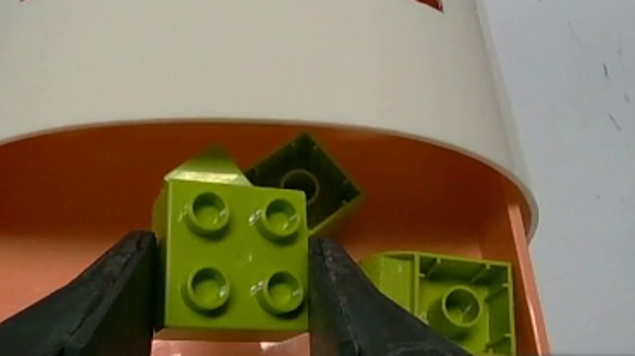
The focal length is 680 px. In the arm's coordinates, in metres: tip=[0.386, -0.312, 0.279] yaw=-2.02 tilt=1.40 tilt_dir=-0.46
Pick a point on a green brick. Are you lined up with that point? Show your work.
Green brick: pixel (233, 241)
Where the gripper would land if it went straight down: (233, 250)
Offset right in the image ~ -0.001 m
Offset up in the image ~ 0.000 m
Image right, in the arm's axes = (cos(yaw), sin(yaw)) = (cos(-2.02), sin(-2.02)) = (-0.434, -0.901)
Image up, in the arm's axes = (-sin(yaw), cos(yaw)) = (0.901, -0.434)
Move = offset right * image right + offset up * image up = -0.001 * (-0.434, -0.901) + 0.000 * (0.901, -0.434) = (0.000, 0.001) m
New position = tip + move = (0.386, -0.312) + (0.000, 0.001) = (0.386, -0.311) m
Length of the move = sqrt(0.000**2 + 0.001**2) = 0.001 m
Lined up (within 0.02 m)? 0.001 < 0.02, so yes
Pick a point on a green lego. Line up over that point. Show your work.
Green lego: pixel (302, 167)
Where the gripper would land if it went straight down: (233, 250)
Offset right in the image ~ 0.024 m
Offset up in the image ~ 0.057 m
Image right, in the arm's axes = (cos(yaw), sin(yaw)) = (cos(-2.02), sin(-2.02)) = (-0.434, -0.901)
Image up, in the arm's axes = (-sin(yaw), cos(yaw)) = (0.901, -0.434)
Move = offset right * image right + offset up * image up = 0.024 * (-0.434, -0.901) + 0.057 * (0.901, -0.434) = (0.041, -0.046) m
New position = tip + move = (0.386, -0.312) + (0.041, -0.046) = (0.427, -0.358) m
Length of the move = sqrt(0.041**2 + (-0.046)**2) = 0.062 m
Lined up before moving (within 0.02 m)? 0.062 >= 0.02, so no
